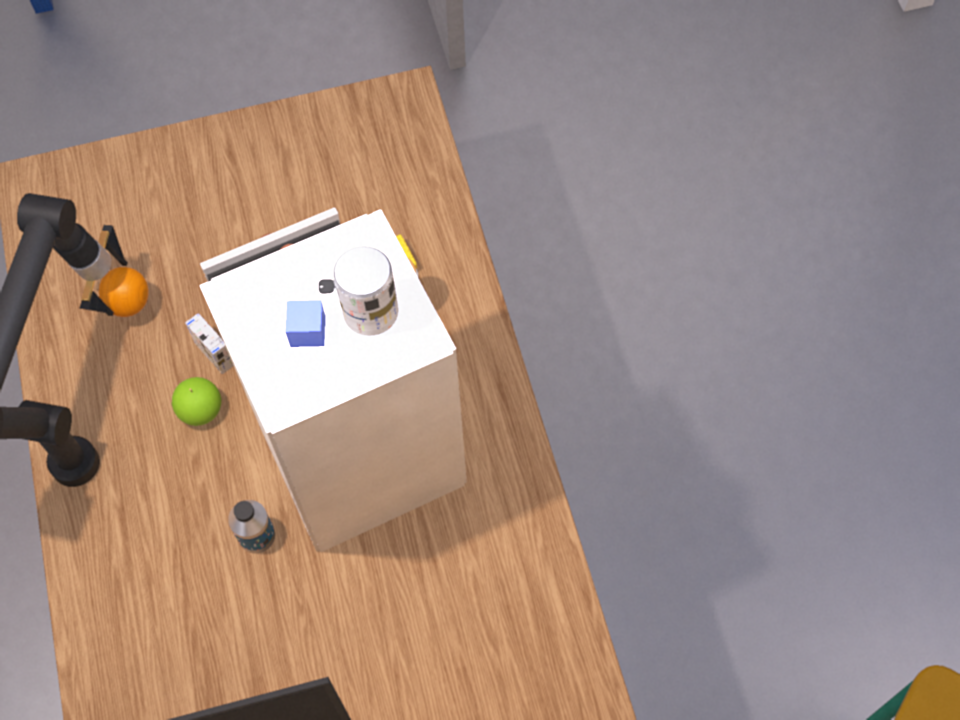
How long would a straight line from the can near x=366, y=290 to the cube near x=305, y=323 be? (Unit: metres) -> The segment joining the can near x=366, y=290 and the cube near x=305, y=323 has a length of 0.11 m.
How far away from the viewer does the bottle near x=251, y=526 sit? (Unit: metres) -> The distance from the camera to the bottle near x=251, y=526 is 2.02 m.
How far is the can near x=366, y=290 from me, looking through this camera? (Unit: metres) -> From the lens, the can near x=366, y=290 is about 1.63 m away.
I'm checking: the spot at x=615, y=586 further than 2 m from the camera? -> yes
